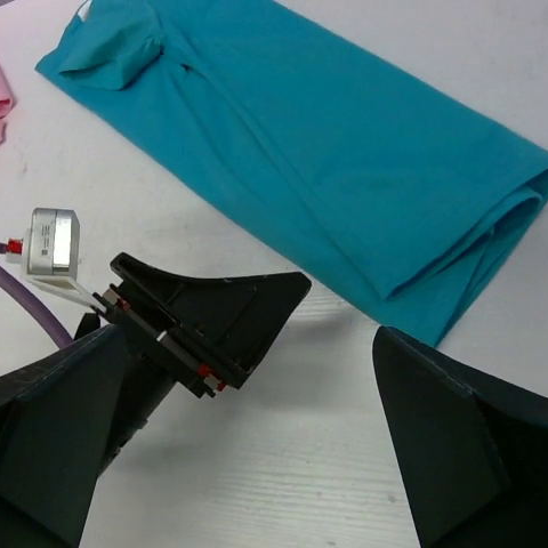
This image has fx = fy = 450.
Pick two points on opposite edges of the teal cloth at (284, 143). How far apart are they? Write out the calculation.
Actual size ≈ 19.2 cm
Edges: (232, 218), (354, 44)
Apparent size = √((354 - 232)² + (218 - 44)²) = 213 px
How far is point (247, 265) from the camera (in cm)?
40.5
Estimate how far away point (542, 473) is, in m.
0.061
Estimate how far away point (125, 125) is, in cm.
49.7
